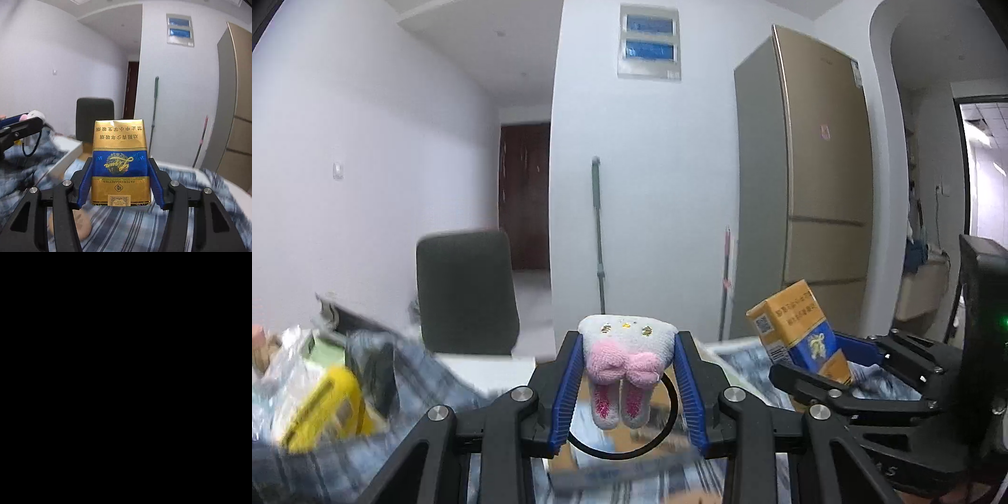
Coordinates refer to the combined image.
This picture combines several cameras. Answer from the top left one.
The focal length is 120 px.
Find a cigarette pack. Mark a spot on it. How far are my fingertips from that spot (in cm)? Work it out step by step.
Where the fingertips would meet: pixel (120, 162), depth ≈ 12.9 cm
Cigarette pack: pixel (120, 161), depth ≈ 10.6 cm
Ahead = object depth − fingertip depth = 10.6 − 12.9 = -2.3 cm
Right of the fingertips ≈ 0.0 cm
Down from the fingertips ≈ -0.8 cm
Total distance = √(ahead² + right² + down²) = √((-2.3)² + 0.0² + (-0.8)²) = 2.4 cm
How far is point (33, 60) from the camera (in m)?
1.111
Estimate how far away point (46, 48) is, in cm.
121.0
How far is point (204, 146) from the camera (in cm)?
110.4
